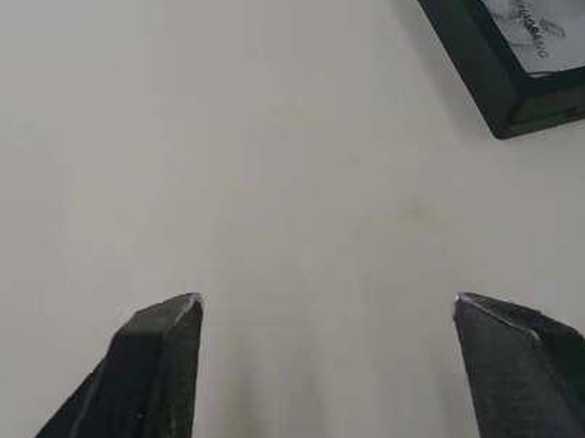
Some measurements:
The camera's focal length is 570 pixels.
Prompt: Tell me how far into the scene the surface at column 214, row 174 sits, measured from the camera.
Response: It's about 16.8 centimetres away.

Prompt: Depth to the surface at column 459, row 170, please.
Response: Close to 17.4 centimetres.

Prompt: The surface at column 327, row 331 and the surface at column 353, row 273: distance?
Response: It's about 1.8 centimetres.

Prompt: From the surface at column 214, row 174, how far is the surface at column 125, row 341?
Response: ~10.2 centimetres

Prompt: I wonder if the surface at column 553, row 119 is further away from the camera than the surface at column 327, row 331. (Y/N)
Response: Y.

Prompt: Is the distance from the camera to the surface at column 125, row 341 smaller than the distance from the camera to the surface at column 198, row 202? (Y/N)
Response: Y.

